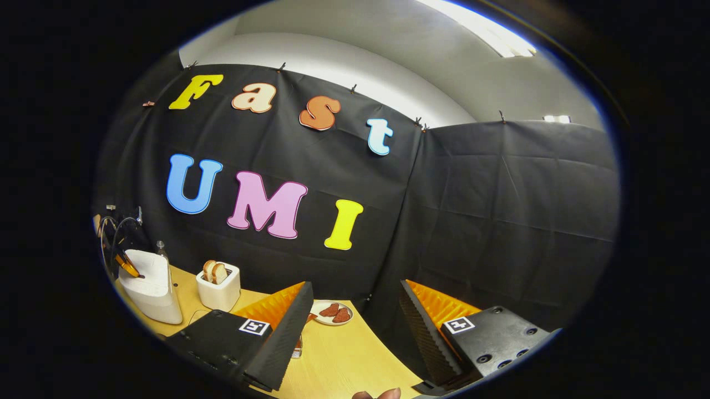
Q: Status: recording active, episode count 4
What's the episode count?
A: 4 episodes
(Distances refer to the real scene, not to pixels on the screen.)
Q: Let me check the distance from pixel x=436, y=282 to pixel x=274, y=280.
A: 83.6 centimeters
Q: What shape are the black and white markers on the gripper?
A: They are square.
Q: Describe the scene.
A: A fisheye view shows a wooden table in front of black cloth hung along the walls, with colourful letters on it. White containers and a few other items sit on the table. Two dark gripper fingers with orange inner parts reach in from the bottom.
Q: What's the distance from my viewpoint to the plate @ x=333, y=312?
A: 63.4 centimeters
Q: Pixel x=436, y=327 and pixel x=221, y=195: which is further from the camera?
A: pixel x=221, y=195
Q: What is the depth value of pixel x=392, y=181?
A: 105.9 centimeters
